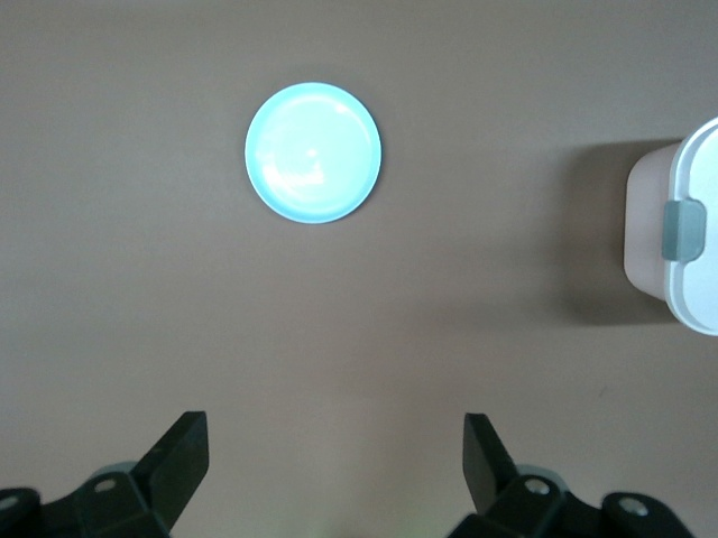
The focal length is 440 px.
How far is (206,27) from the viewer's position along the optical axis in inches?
22.97

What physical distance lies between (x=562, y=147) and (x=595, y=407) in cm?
38.7

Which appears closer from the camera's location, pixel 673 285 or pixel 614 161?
pixel 673 285

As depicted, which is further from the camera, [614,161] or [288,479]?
[288,479]

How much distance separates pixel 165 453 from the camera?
0.396 feet

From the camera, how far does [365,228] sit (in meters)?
0.619

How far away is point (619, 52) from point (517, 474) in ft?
2.121

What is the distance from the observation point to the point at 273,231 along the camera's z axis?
623 millimetres

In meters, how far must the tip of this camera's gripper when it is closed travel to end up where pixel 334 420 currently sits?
0.529

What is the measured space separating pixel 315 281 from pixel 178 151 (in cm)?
26.6

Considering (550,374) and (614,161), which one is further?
(550,374)

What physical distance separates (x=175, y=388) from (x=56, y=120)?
423 mm

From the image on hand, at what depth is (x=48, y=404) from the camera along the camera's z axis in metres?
0.678

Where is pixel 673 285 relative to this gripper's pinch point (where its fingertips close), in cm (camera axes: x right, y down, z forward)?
(34.9, -5.0, 30.5)

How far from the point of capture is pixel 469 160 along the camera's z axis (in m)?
0.599

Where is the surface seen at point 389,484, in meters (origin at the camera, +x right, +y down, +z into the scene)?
(0.043, 0.332, 0.680)

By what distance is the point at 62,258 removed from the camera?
0.640 m

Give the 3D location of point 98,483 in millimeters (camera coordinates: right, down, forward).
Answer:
(-64, 51, 105)

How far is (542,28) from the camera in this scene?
570mm

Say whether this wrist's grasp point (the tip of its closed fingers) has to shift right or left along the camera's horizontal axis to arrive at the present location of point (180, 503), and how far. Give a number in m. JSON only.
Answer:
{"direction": "left", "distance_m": 0.044}

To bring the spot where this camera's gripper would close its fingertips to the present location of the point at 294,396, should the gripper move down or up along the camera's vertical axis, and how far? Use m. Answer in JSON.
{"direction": "down", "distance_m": 0.125}

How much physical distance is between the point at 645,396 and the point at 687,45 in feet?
1.604

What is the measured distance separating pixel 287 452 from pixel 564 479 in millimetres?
433

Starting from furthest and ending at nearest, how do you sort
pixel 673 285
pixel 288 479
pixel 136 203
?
1. pixel 288 479
2. pixel 136 203
3. pixel 673 285

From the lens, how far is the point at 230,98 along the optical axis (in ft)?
1.958

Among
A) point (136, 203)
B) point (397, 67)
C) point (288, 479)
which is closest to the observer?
point (397, 67)

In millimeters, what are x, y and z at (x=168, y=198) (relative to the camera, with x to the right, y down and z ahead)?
(-278, -107, 621)
